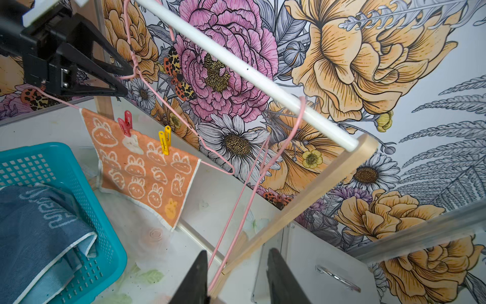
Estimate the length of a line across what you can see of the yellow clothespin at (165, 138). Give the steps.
True size: about 5.3 cm
Edges: (165, 127), (165, 154)
Size in the image = 154 - 127 = 27 px
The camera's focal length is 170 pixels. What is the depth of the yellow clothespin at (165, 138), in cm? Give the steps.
Distance from the camera = focal length * true size / size in the image = 170 * 5.3 / 27 = 33.4 cm
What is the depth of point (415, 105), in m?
0.35
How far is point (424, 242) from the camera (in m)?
0.46
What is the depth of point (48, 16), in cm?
20.7
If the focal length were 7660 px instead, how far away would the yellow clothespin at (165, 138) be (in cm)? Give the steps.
Distance from the camera = focal length * true size / size in the image = 7660 * 5.3 / 27 = 1503.6 cm
